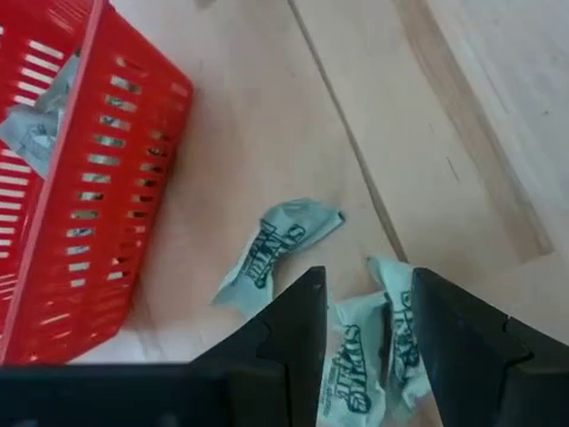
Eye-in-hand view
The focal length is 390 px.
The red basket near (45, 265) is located 11cm from the end effector's fingertips.
